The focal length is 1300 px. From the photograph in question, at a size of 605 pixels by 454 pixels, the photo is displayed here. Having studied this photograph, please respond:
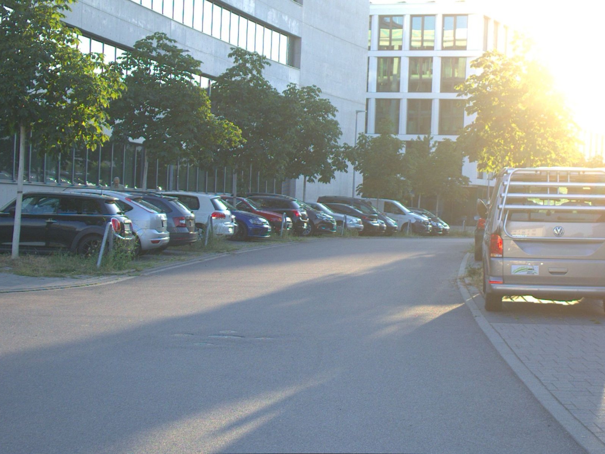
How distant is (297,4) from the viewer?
67704 millimetres

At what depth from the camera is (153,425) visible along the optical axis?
8.79m

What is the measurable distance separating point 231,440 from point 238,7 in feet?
177

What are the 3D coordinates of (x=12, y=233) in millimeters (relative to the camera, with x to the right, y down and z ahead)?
(-5821, 139, 26032)

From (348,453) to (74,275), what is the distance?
50.1 feet

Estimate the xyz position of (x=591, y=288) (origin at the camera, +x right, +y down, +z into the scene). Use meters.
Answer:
(3.73, 0.78, 16.67)

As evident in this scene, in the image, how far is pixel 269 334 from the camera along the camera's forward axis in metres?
14.6

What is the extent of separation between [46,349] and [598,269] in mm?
7455

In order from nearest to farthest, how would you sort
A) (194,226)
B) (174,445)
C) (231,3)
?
(174,445), (194,226), (231,3)

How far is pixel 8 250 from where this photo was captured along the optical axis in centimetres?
2568

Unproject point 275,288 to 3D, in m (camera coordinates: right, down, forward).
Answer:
(-0.46, 1.03, 21.72)

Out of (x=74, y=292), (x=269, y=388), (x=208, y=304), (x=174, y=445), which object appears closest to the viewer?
(x=174, y=445)

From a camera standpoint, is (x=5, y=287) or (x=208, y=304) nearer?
(x=208, y=304)

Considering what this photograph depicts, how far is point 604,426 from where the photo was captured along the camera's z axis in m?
9.02

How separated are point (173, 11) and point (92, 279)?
32.0 meters

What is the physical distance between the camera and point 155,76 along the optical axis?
33368 millimetres

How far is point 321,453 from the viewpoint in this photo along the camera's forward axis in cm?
788

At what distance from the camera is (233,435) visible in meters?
8.54

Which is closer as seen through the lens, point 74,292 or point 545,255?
point 545,255

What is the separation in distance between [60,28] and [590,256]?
11.8 metres

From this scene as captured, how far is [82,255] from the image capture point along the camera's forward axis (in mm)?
24798

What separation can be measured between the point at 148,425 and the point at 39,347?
15.0 ft

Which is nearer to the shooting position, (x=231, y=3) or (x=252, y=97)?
(x=252, y=97)
